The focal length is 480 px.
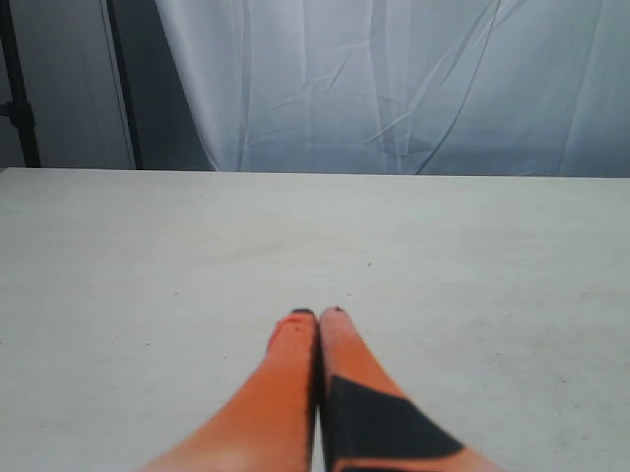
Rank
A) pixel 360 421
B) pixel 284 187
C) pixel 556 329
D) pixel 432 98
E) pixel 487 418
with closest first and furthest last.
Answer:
pixel 360 421 → pixel 487 418 → pixel 556 329 → pixel 284 187 → pixel 432 98

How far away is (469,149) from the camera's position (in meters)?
0.775

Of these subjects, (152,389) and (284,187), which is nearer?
(152,389)

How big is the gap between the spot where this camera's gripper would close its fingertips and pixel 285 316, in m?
0.308

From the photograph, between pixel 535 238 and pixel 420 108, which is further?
pixel 420 108

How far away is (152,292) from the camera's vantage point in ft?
1.473

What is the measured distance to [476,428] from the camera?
329 mm

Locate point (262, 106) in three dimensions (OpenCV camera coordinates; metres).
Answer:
(-0.078, -0.164, 0.739)

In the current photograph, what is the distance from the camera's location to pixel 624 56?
2.293 ft

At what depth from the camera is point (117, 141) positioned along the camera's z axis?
3.520 feet

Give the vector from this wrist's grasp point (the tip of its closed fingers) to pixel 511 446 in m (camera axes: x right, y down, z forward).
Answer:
(0.126, 0.119, 0.197)

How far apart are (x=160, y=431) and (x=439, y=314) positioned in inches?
9.63

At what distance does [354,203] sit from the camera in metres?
0.622

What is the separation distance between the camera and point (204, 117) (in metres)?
0.741

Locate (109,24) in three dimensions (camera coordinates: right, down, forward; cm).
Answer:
(-39.8, -37.2, 95.6)

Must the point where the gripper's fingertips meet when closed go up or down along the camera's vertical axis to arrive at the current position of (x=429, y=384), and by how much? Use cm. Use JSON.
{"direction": "down", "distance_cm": 9.5}

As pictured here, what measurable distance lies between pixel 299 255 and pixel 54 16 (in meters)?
0.758

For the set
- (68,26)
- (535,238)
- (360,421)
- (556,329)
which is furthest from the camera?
(68,26)

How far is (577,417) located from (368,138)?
20.12 inches

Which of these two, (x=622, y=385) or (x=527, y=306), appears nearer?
(x=622, y=385)

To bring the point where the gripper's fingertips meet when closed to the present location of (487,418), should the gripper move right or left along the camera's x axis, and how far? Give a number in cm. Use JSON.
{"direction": "right", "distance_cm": 11.8}

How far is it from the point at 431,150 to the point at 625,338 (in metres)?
0.427

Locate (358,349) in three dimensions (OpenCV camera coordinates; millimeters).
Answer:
(9, 27, 95)

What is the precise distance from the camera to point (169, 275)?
47.3cm

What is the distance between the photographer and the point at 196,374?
1.194 ft

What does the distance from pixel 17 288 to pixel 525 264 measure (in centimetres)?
49.5

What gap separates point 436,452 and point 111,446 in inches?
12.13
